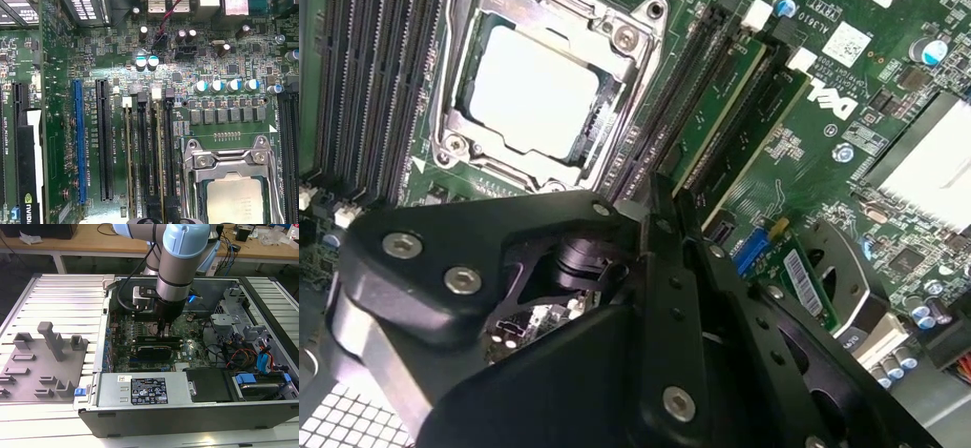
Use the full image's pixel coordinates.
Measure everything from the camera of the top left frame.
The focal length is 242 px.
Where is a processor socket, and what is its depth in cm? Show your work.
Location: (234, 198)
Edge pixels: (207, 203), (263, 200)
Size in the image = sqrt((263 - 207)**2 + (203 - 200)**2) = 56 px
Physical size ~ 4.4 cm
Distance from the camera = focal length * physical size / size in the image = 242 * 4.4 / 56 = 19.0 cm
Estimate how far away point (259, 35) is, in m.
0.196
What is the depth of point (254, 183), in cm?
18.4
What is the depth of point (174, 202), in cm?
14.9
